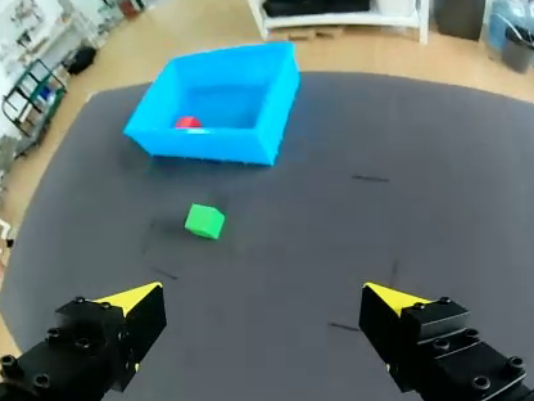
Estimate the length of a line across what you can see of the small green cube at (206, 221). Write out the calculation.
True span ~ 4.2 cm
Endpoints: (187, 215), (221, 227)
Span in pixels = sqrt((221 - 187)**2 + (227 - 215)**2) = 36 px
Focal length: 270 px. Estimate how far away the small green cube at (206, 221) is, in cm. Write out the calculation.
Depth = focal length * true span / span in pixels = 270 * 4.2 / 36 = 31.5 cm
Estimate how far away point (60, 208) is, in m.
0.439
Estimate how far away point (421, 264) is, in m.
0.237
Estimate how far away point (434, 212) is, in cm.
25.5
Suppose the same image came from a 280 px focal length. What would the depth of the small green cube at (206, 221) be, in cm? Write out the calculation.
Depth = focal length * true span / span in pixels = 280 * 4.2 / 36 = 32.7 cm
